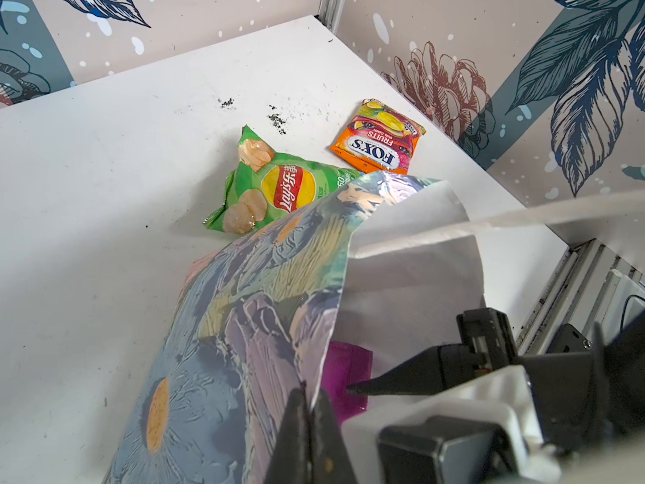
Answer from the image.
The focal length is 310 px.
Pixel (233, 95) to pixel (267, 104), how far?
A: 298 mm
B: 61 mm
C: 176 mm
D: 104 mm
B
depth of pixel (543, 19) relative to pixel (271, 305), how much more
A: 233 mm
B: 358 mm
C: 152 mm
B
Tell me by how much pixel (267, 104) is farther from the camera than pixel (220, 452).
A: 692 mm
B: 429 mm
B
